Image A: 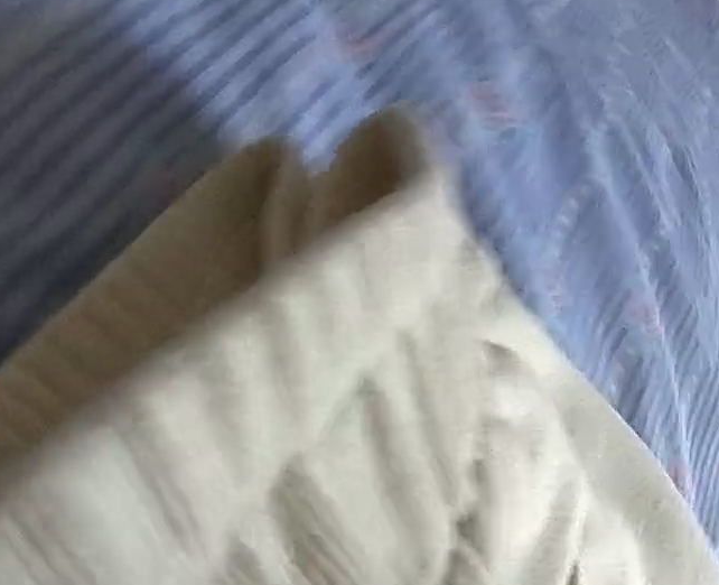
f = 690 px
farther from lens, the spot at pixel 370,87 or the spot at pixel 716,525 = The spot at pixel 716,525.
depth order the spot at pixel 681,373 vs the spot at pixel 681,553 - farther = The spot at pixel 681,373.
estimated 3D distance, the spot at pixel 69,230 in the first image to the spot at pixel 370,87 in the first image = 10.1 cm.
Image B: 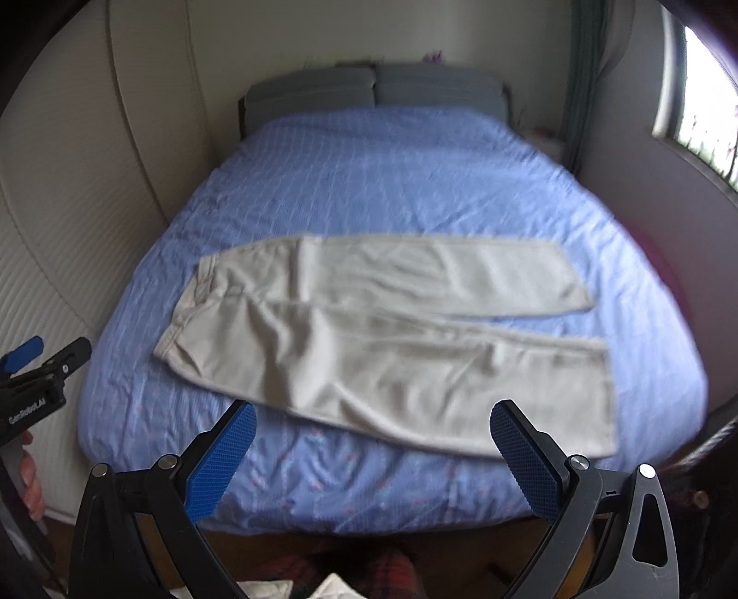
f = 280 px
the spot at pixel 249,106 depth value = 141.4 cm.
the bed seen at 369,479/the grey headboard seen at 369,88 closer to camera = The bed.
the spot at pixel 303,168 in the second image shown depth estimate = 94.9 cm.
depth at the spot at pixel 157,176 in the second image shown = 122.7 cm.
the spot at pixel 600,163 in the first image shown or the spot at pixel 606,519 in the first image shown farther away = The spot at pixel 600,163 in the first image shown.
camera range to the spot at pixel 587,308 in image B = 48.3 cm.
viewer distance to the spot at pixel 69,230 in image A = 12.0 cm.
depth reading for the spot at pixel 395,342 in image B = 46.3 cm.
